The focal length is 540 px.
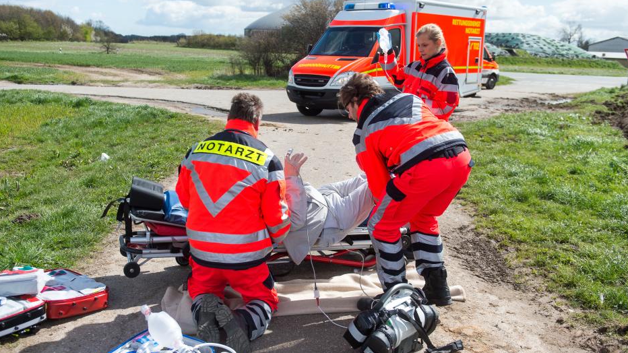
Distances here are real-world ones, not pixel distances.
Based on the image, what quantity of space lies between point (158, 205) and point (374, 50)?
31.8 ft

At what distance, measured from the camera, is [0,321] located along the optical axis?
3.65 m

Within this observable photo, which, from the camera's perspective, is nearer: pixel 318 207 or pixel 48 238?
pixel 318 207

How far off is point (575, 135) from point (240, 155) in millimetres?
9058

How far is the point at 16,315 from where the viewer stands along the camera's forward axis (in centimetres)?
373

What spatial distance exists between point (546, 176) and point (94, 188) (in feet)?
21.2

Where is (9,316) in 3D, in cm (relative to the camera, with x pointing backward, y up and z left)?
(-369, -96, 210)

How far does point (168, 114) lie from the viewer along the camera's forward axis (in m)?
12.9

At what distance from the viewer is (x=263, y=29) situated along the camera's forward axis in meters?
27.7

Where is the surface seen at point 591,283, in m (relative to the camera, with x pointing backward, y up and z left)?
(-4.80, -0.96, -2.47)

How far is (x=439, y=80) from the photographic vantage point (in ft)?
20.8

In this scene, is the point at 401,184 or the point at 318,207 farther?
the point at 318,207

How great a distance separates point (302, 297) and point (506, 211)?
136 inches

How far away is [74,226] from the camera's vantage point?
5.95 m

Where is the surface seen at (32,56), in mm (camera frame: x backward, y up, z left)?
(-38373, 8603, 20124)

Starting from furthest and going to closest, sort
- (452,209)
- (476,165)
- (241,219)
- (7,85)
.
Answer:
(7,85) > (476,165) > (452,209) > (241,219)

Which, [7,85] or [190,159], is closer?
[190,159]

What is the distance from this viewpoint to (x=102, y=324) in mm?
4064

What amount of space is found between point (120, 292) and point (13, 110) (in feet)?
37.4

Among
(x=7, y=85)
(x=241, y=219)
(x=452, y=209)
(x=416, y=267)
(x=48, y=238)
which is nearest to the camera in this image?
(x=241, y=219)

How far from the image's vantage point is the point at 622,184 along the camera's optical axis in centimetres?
754

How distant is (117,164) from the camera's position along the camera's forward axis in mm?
8597

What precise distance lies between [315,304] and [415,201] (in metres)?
1.19
